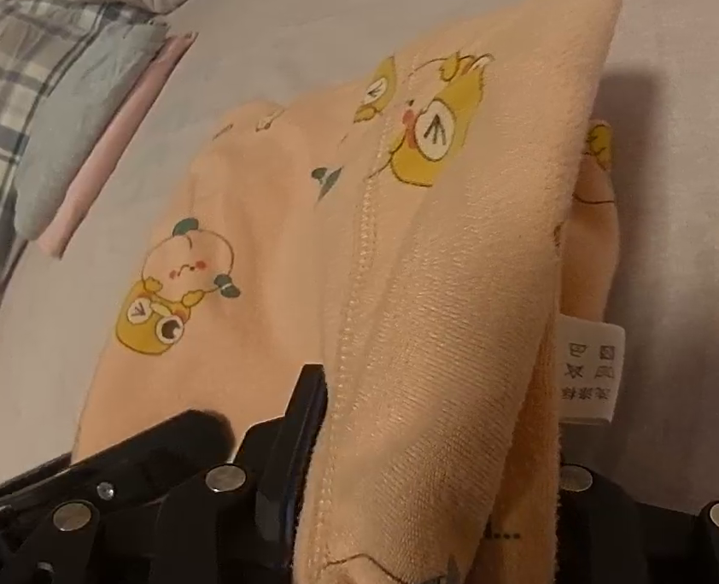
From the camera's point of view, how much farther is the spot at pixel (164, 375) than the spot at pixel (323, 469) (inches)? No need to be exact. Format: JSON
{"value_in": 3}

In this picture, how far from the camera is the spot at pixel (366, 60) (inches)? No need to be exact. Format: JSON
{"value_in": 9}

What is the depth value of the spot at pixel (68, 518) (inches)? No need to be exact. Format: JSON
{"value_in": 3}

